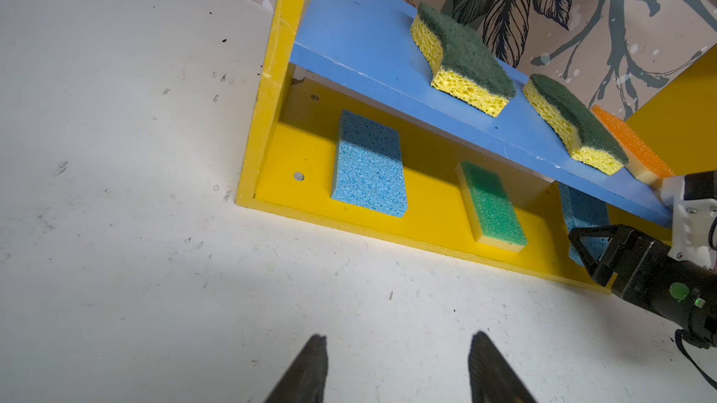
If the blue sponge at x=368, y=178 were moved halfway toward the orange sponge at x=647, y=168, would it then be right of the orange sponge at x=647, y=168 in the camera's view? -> no
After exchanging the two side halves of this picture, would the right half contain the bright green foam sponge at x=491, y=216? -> no
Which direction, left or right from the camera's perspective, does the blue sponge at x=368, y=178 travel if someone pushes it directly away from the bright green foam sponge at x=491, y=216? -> left
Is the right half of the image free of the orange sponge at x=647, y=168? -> no
